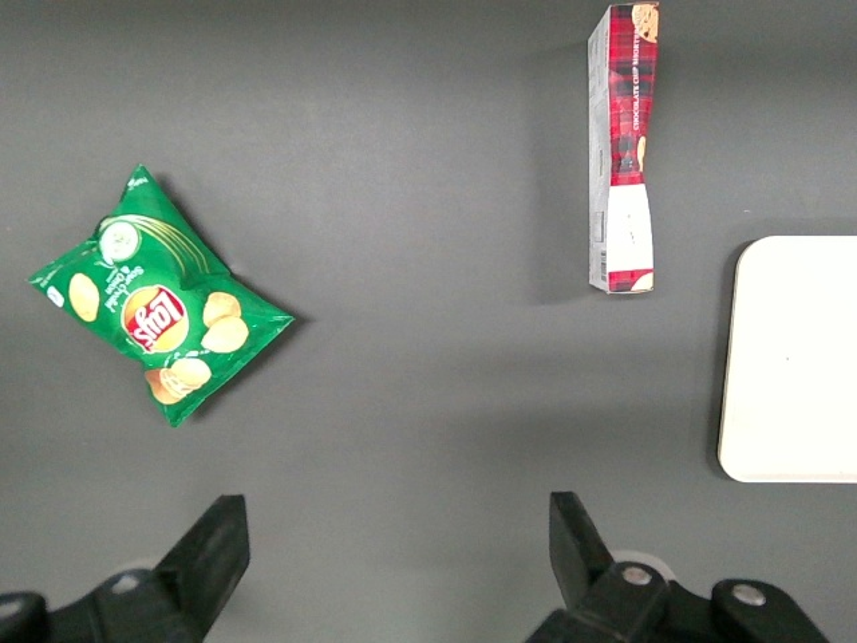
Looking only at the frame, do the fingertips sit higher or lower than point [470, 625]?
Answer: Higher.
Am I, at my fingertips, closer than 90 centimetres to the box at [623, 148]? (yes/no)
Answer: Yes.
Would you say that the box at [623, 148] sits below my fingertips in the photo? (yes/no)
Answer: No.
